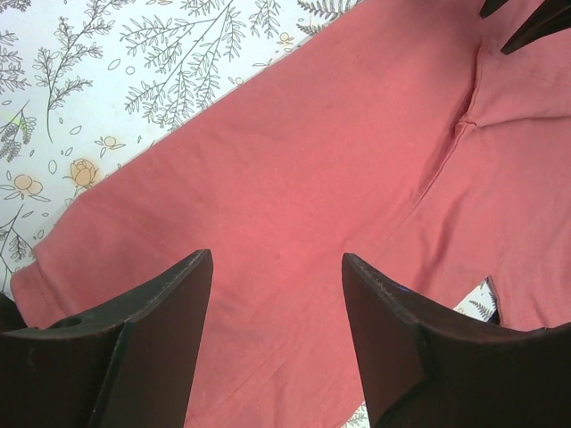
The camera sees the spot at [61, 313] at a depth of 222 millimetres.
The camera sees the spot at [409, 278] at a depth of 345 millimetres.
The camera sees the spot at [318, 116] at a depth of 304 millimetres.
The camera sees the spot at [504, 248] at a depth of 376 millimetres.
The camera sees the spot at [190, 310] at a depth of 118 millimetres.
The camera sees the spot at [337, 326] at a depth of 321 millimetres.
